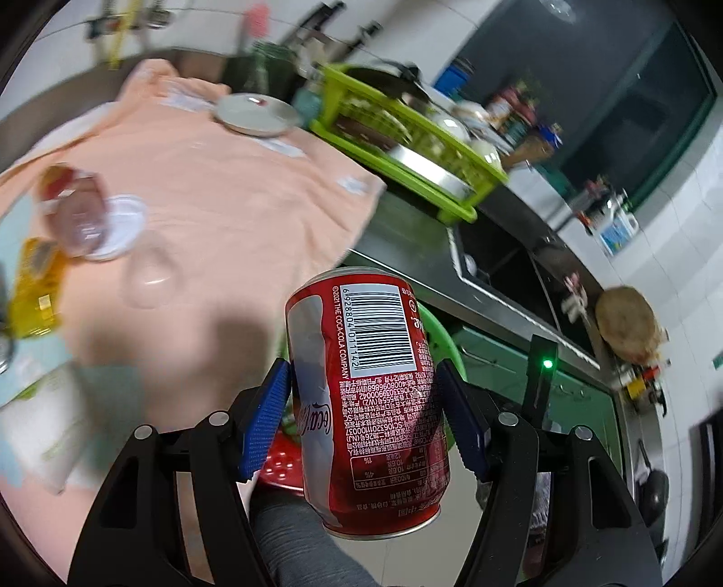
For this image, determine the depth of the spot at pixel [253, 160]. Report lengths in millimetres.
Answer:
384 mm
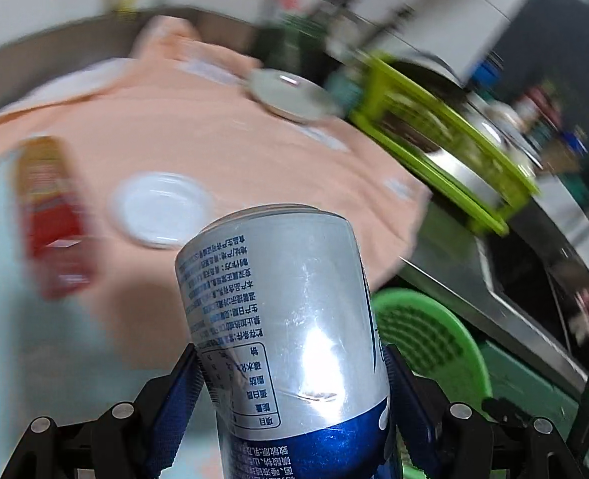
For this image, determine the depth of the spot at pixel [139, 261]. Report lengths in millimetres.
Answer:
239 mm
